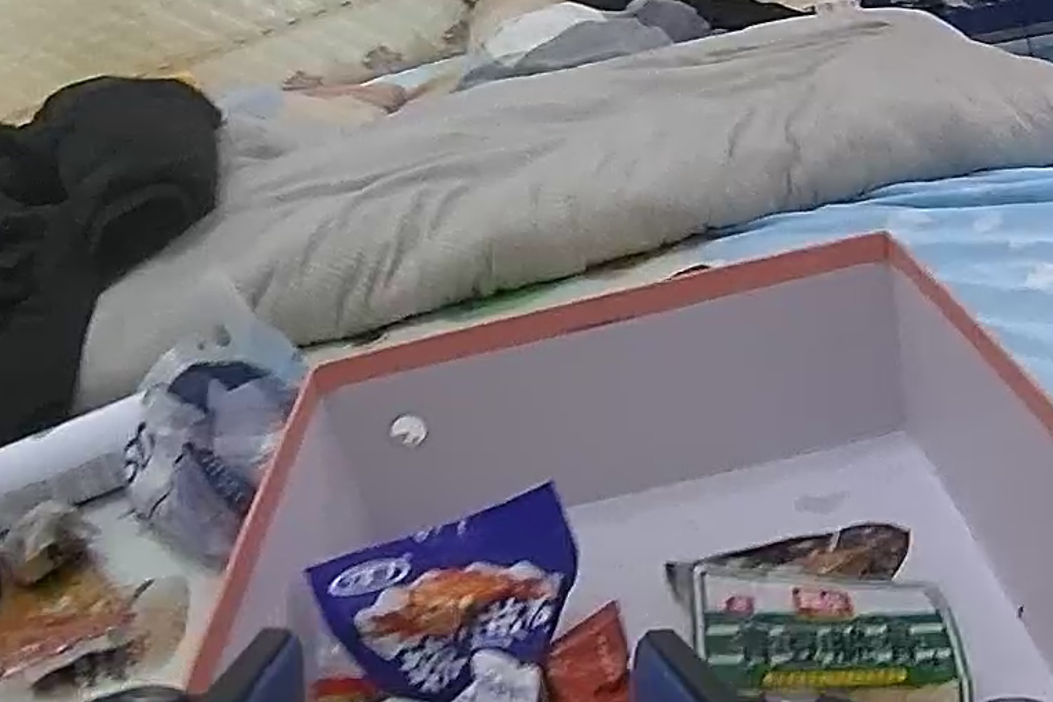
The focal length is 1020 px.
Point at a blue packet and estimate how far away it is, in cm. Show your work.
Location: (416, 603)
Opposite edges: (343, 646), (576, 564)
Size in the image = sqrt((576 - 343)^2 + (646 - 564)^2) = 247 px
Real size: about 10.1 cm
Distance = focal length * real size / size in the image = 1020 * 10.1 / 247 = 41.7 cm
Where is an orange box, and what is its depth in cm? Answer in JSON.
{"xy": [798, 392], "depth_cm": 50.9}
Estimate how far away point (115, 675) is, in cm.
52.6
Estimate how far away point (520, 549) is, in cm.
42.8
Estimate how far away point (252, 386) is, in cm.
57.8
